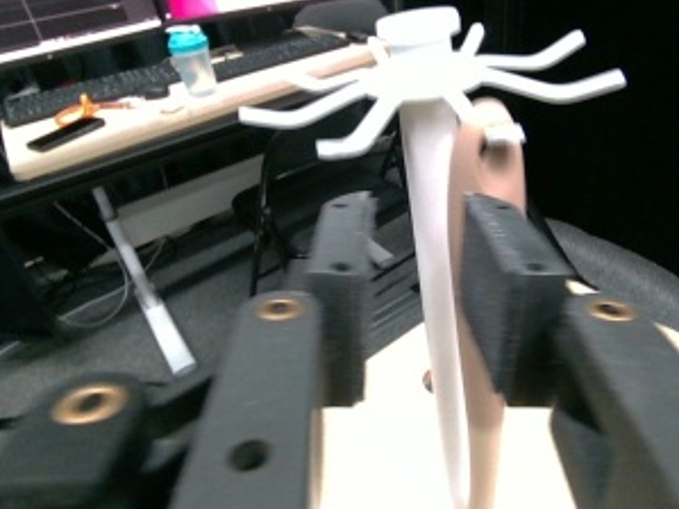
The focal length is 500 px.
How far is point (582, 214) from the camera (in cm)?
154.2
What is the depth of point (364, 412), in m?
0.545
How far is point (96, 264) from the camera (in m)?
1.959
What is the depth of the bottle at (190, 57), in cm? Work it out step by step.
Real size ≈ 16.1 cm
Opposite edges: (184, 26), (198, 95)
Size in pixels = sqrt((198 - 184)^2 + (95 - 26)^2) = 70 px
Depth = focal length * real size / size in pixels = 500 * 16.1 / 70 = 115.0 cm
